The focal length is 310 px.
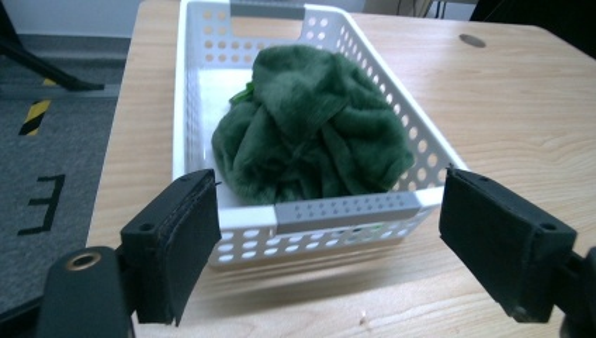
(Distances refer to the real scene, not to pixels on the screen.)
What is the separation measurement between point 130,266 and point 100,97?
1.353 metres

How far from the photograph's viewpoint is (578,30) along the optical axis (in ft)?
2.571

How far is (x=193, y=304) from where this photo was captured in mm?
185

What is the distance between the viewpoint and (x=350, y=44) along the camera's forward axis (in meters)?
0.317

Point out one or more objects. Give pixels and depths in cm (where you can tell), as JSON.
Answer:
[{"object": "crumpled dark green cloth", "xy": [309, 130], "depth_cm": 19.2}, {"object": "white perforated basket", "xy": [197, 106]}]

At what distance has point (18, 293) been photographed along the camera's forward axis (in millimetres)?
704

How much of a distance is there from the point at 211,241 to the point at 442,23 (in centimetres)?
64.7

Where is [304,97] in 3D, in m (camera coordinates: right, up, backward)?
(0.004, 0.044, -0.188)

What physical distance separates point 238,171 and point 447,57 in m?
0.430

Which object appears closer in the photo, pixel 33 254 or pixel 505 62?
pixel 505 62

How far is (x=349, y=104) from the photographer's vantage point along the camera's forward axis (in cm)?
20.3

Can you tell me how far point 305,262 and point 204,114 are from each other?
17.2cm

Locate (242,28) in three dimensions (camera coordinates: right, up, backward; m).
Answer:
(-0.079, 0.200, -0.433)

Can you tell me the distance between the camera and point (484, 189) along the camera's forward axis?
3.20 inches

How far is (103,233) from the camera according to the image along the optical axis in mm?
203

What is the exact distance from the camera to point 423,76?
1.383ft

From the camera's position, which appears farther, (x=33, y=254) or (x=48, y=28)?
(x=48, y=28)

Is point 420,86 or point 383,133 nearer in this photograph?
point 383,133
